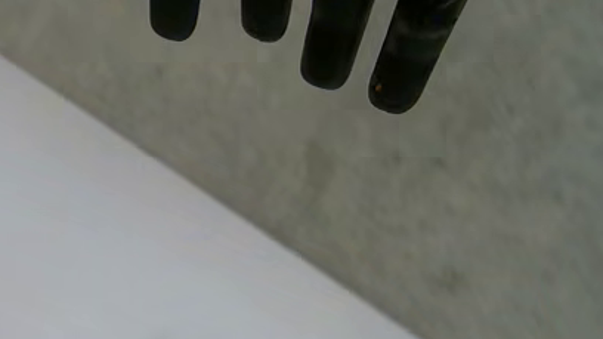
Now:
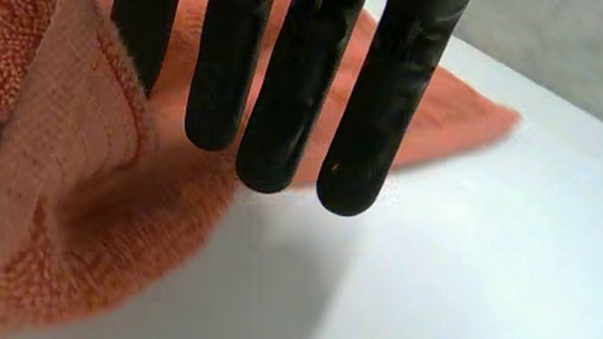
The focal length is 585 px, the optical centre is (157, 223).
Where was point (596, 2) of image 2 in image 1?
out of view
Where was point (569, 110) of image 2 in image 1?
out of view
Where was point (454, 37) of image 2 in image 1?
out of view
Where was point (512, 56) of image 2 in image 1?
out of view
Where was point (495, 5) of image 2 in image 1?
out of view
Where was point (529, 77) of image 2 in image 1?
out of view
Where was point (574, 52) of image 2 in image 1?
out of view
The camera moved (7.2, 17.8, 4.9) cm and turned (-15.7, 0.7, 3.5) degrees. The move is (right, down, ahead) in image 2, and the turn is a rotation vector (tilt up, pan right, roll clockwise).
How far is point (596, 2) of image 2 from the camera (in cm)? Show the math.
Match in image 1: out of view, so can't triangulate
Depth ~ 50.0 cm
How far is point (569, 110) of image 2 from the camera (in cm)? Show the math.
Match in image 1: out of view, so can't triangulate
Depth ~ 52.0 cm
